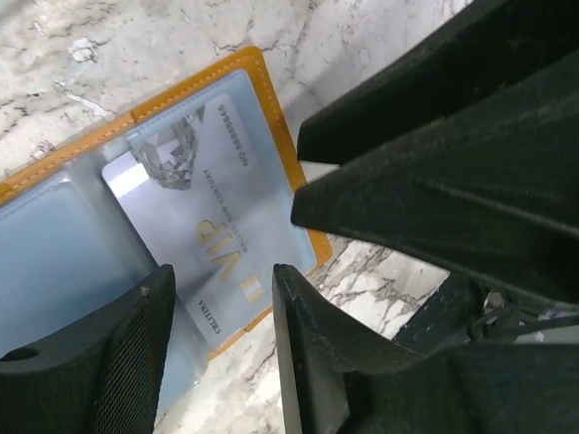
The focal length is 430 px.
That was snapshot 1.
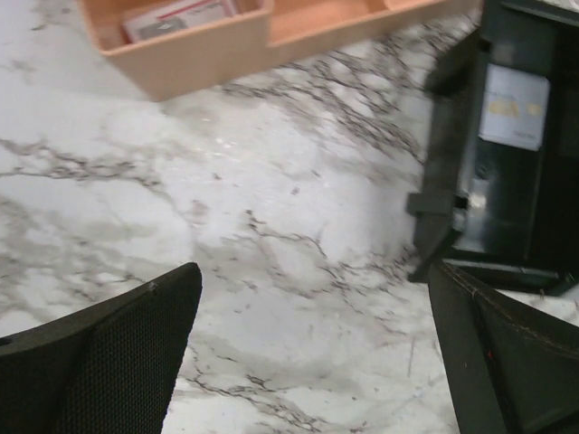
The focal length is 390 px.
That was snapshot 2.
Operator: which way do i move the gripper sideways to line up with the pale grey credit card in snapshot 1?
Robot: Left
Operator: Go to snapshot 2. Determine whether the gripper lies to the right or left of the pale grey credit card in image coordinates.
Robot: Left
